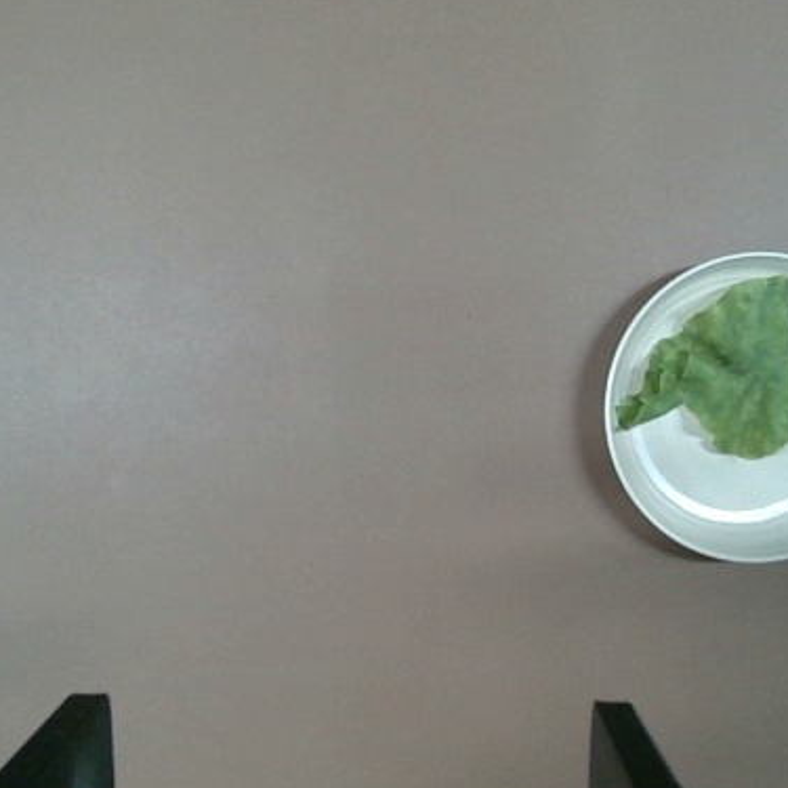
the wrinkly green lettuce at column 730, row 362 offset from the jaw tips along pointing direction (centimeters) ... 36.4
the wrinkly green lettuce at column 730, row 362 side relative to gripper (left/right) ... right
